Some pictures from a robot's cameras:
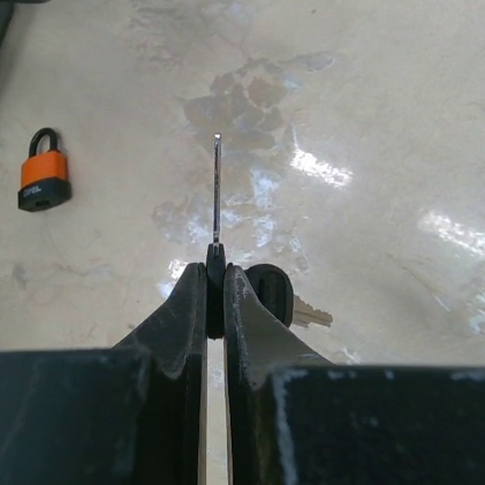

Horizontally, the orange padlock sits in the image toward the left.
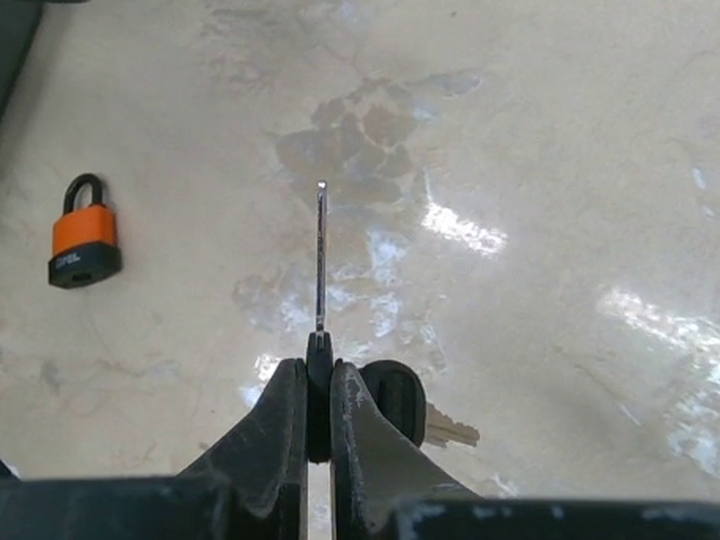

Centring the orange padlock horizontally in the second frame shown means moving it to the right.
